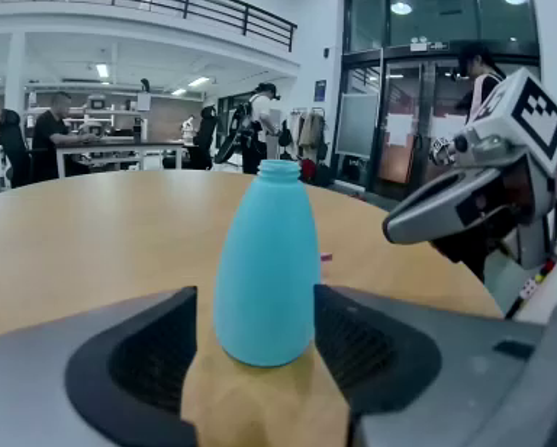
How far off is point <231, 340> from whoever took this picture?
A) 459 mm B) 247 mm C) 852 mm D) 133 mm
D)
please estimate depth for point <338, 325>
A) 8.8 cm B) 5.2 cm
A)
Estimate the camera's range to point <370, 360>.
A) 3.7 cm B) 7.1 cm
B)
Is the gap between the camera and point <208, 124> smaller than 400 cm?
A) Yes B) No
A)
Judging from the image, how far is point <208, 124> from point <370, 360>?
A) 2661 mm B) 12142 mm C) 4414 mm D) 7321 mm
A)
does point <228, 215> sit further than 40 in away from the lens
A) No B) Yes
A)
